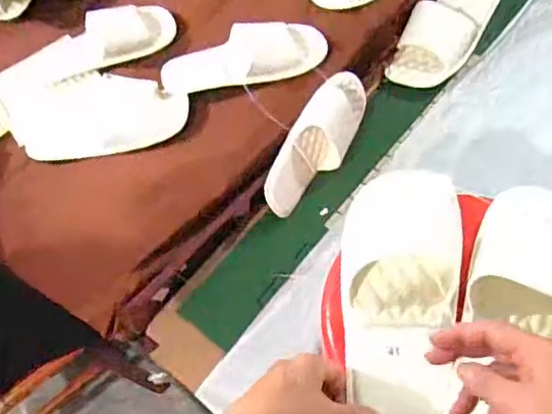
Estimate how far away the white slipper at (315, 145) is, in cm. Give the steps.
Edge pixels: (352, 73), (279, 218)
True size parallel to the image plane ≈ 24.0 cm
Apparent size = √((352 − 279)² + (218 − 73)²) = 162 px
Focal length ≈ 600 px
Distance from the camera = focal length × true size ÷ apparent size = 600 × 24.0 ÷ 162 = 88.9 cm
